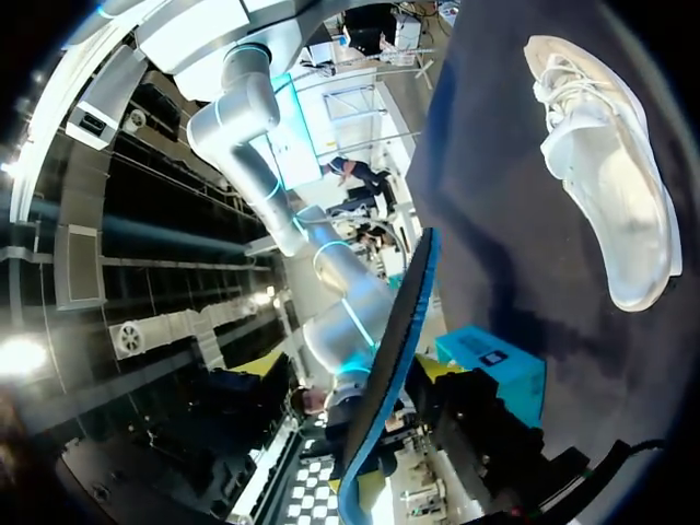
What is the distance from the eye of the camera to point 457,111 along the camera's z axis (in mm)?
381

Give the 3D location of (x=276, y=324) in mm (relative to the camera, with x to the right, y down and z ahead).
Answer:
(-2389, 1879, 7289)

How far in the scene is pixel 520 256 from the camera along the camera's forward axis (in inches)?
13.76

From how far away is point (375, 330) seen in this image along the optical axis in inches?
14.68

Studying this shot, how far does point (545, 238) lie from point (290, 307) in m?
7.467

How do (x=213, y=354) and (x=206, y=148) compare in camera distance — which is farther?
(x=213, y=354)

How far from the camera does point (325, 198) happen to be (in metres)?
5.407

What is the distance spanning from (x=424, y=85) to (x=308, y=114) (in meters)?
1.804

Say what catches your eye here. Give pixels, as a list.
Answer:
- insole [394,362]

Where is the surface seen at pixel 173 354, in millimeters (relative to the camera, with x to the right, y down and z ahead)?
(-3206, 1599, 3130)

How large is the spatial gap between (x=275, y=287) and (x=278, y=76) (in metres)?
6.634

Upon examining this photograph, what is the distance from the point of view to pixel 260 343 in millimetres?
6268

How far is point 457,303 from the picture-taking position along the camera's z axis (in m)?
0.755

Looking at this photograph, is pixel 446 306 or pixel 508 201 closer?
pixel 508 201

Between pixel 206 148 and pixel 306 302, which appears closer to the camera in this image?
pixel 206 148

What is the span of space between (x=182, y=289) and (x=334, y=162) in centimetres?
389.0

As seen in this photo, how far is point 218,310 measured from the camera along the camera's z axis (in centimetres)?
473.4

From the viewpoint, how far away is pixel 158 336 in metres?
2.839
